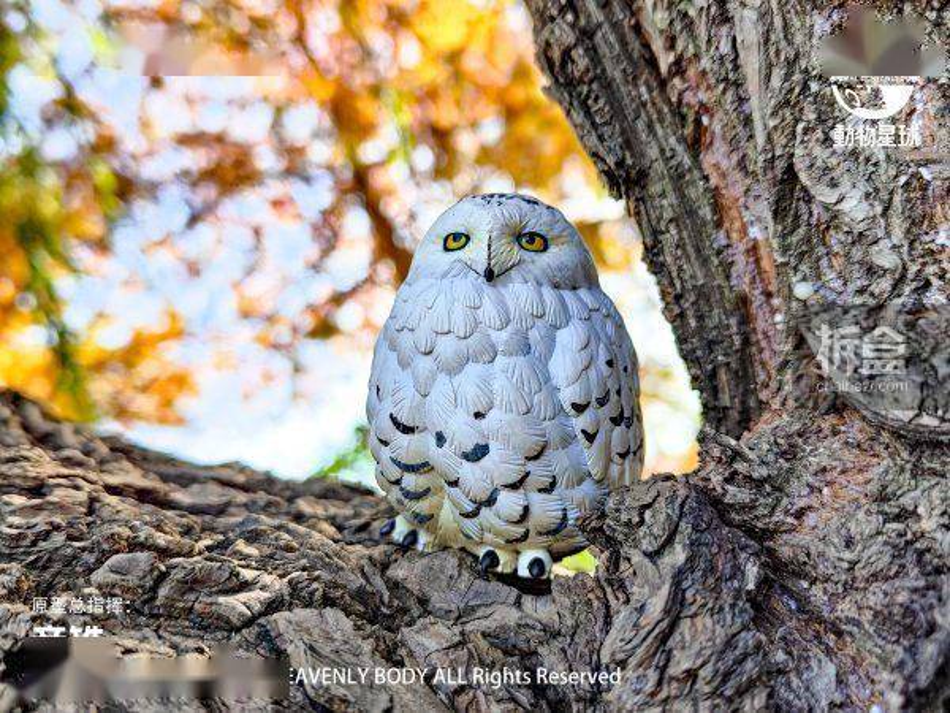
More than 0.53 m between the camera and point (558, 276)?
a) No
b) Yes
a) No
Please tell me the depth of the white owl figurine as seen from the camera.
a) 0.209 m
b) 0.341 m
b) 0.341 m
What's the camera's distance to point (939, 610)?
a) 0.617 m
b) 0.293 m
b) 0.293 m
